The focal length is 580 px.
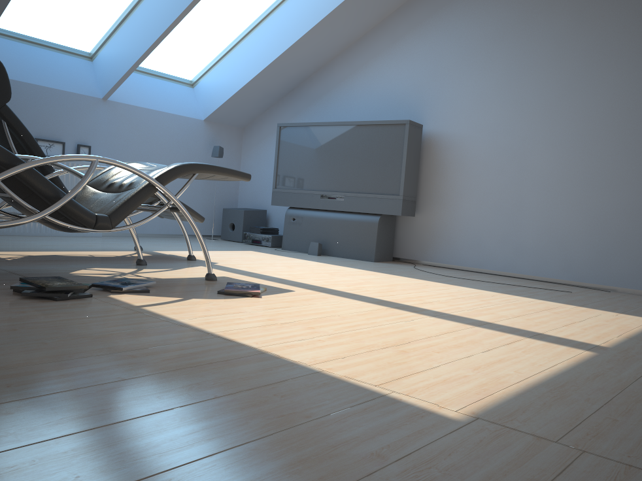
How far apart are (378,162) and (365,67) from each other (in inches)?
52.4

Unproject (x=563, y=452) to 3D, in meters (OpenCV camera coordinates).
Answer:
(0.53, 0.46, 1.28)

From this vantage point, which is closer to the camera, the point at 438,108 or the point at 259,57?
the point at 438,108

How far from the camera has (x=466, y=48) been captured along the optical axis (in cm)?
579

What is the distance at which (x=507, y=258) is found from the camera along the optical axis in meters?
5.50

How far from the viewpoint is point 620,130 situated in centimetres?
489

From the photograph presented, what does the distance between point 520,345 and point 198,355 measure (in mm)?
1331

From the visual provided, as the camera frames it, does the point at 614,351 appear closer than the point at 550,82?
Yes

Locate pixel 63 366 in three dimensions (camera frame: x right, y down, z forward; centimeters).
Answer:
(-71, 35, 160)

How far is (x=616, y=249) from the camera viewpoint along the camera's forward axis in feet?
16.1

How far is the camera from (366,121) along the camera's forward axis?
6.01 meters

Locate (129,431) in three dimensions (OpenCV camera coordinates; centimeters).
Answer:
(-40, 39, 120)

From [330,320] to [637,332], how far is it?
1.59m

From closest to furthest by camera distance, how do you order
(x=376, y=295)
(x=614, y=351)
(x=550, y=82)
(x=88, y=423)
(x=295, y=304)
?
1. (x=88, y=423)
2. (x=614, y=351)
3. (x=295, y=304)
4. (x=376, y=295)
5. (x=550, y=82)

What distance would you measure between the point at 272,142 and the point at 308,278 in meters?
3.81

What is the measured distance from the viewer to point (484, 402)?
1.58 metres

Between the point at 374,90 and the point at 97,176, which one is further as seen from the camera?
the point at 374,90

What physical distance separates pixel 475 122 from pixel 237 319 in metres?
4.06

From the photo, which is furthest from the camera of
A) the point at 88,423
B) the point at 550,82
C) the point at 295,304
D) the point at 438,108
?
the point at 438,108

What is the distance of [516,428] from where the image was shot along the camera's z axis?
1.40 metres

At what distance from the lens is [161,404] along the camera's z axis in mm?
1363

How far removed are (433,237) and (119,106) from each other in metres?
3.73

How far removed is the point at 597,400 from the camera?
1.70m
